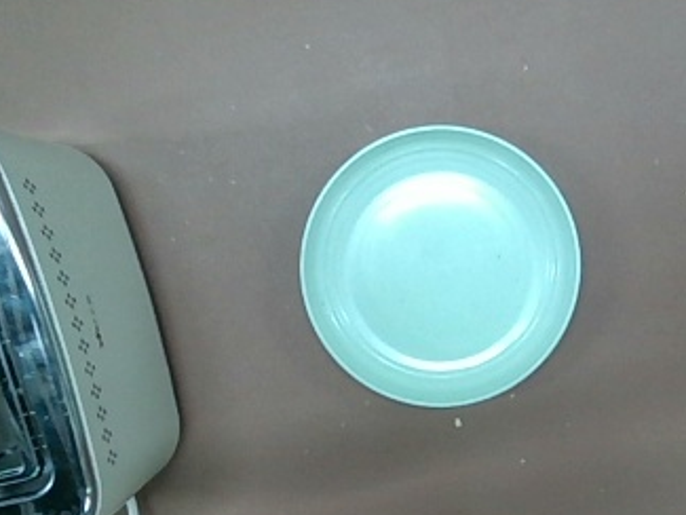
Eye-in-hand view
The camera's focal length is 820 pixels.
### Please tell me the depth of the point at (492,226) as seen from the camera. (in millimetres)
586 mm

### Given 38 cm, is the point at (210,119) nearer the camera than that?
no

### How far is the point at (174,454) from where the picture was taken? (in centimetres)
62.7 cm

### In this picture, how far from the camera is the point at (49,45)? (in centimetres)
62.1 cm

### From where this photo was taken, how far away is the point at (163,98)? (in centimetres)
61.5 cm

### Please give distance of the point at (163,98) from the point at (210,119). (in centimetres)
3.6 cm

